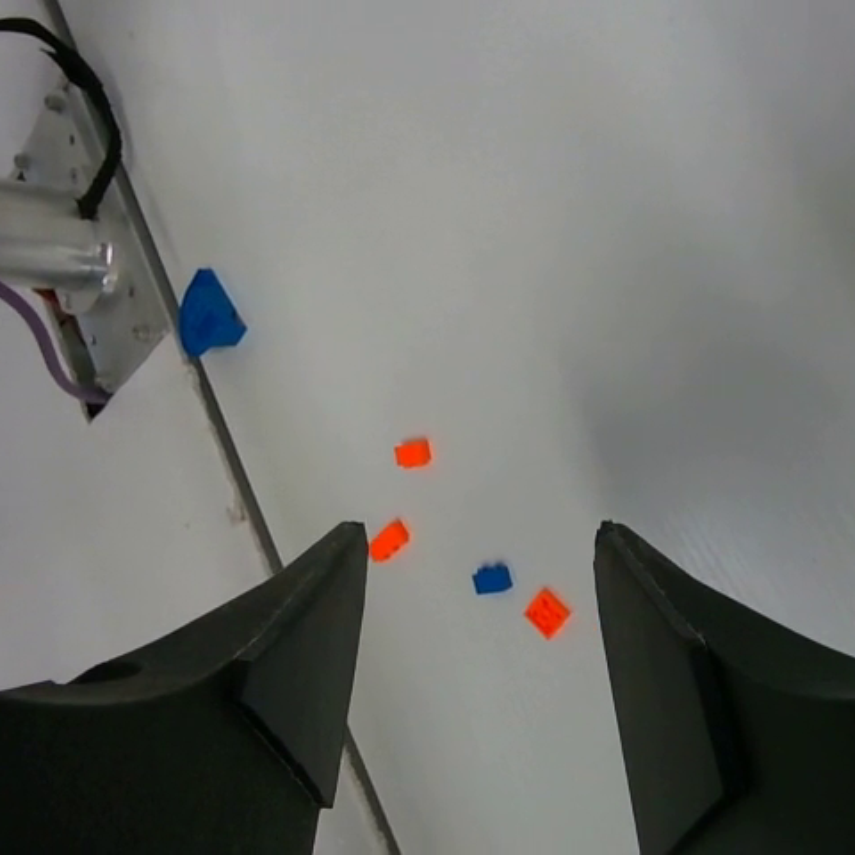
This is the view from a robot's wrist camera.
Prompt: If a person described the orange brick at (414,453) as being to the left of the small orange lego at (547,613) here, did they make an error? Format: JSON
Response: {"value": "no"}

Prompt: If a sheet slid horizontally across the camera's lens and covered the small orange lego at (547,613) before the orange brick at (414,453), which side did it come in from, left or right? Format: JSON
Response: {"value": "right"}

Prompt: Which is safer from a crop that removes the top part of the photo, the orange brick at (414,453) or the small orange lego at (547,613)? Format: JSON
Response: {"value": "the small orange lego"}

